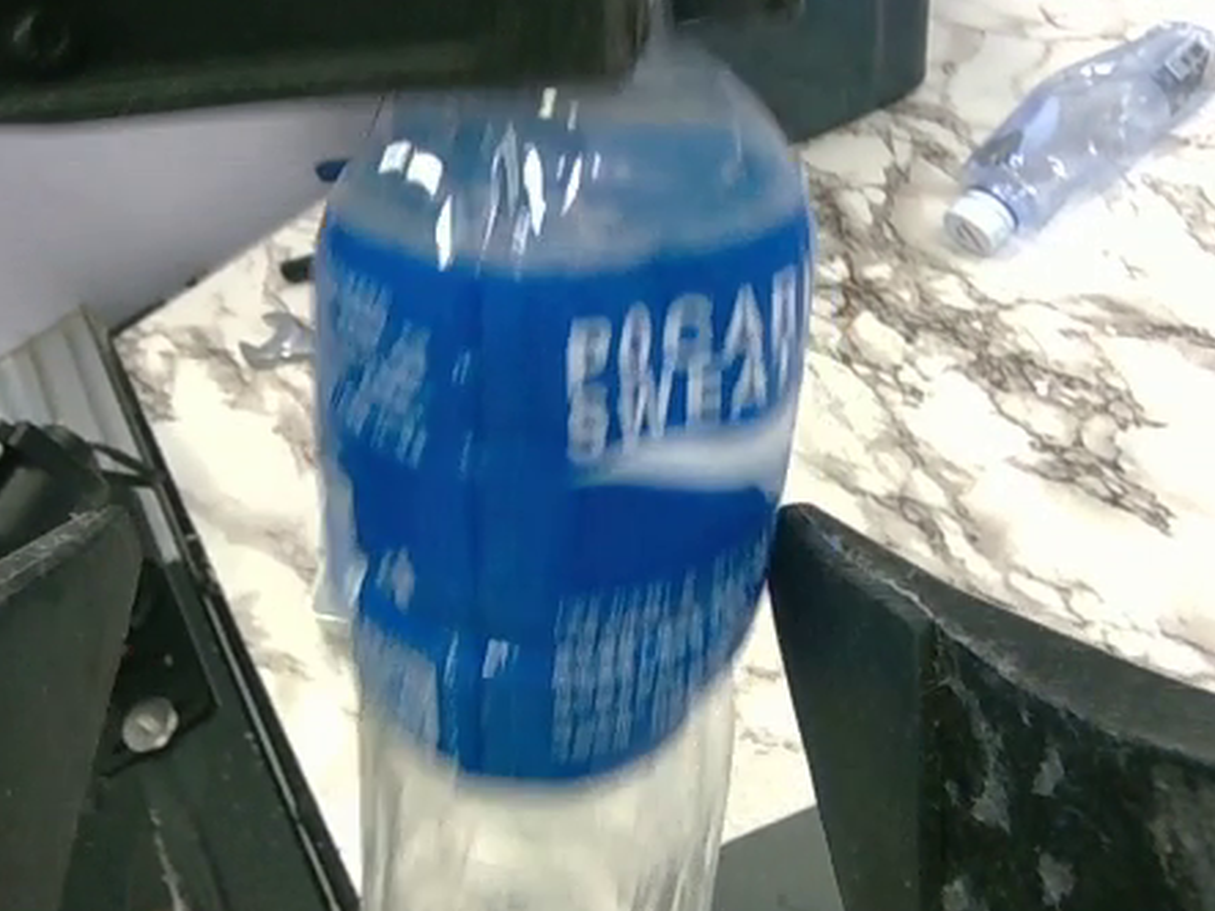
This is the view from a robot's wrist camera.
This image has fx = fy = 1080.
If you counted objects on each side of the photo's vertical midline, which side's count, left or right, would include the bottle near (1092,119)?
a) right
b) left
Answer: a
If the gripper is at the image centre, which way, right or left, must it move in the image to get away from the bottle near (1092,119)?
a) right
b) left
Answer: b
